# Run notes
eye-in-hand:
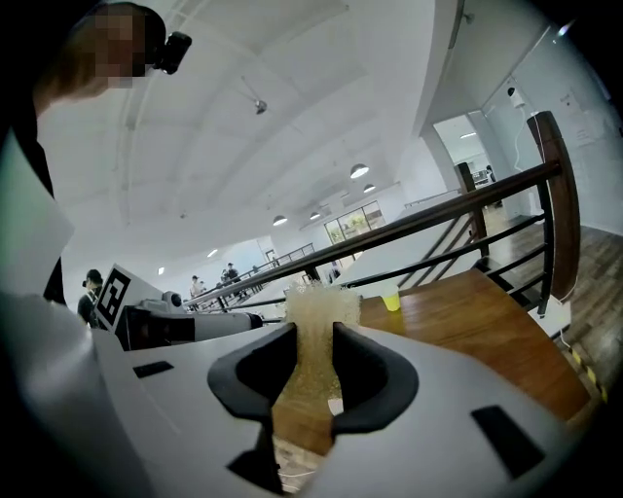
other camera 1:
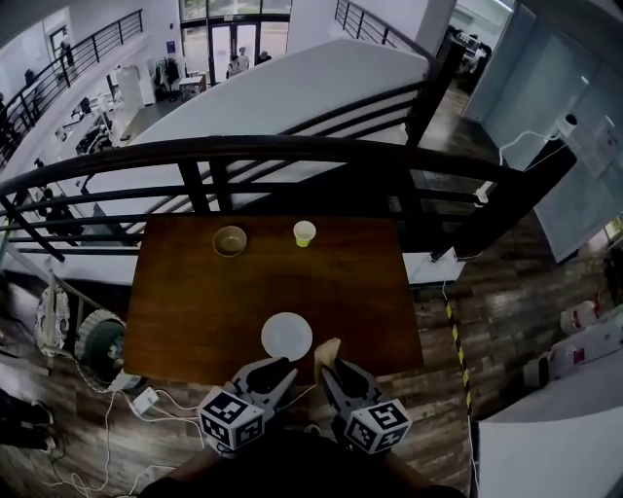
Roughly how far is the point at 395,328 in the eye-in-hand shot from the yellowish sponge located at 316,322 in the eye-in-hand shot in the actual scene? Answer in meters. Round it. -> The point at 395,328 in the eye-in-hand shot and the yellowish sponge located at 316,322 in the eye-in-hand shot sit about 0.4 m from each other.
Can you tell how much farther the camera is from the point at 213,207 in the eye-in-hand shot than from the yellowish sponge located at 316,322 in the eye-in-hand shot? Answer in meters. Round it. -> From the viewpoint, the point at 213,207 in the eye-in-hand shot is farther than the yellowish sponge located at 316,322 in the eye-in-hand shot by approximately 3.8 m.
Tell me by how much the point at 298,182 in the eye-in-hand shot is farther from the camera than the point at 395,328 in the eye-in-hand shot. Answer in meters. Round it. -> The point at 298,182 in the eye-in-hand shot is farther from the camera than the point at 395,328 in the eye-in-hand shot by 4.4 m.
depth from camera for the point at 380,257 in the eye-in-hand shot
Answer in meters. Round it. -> The camera sees the point at 380,257 in the eye-in-hand shot at a depth of 2.1 m.
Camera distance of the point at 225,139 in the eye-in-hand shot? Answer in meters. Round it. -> The estimated depth of the point at 225,139 in the eye-in-hand shot from the camera is 2.3 m.
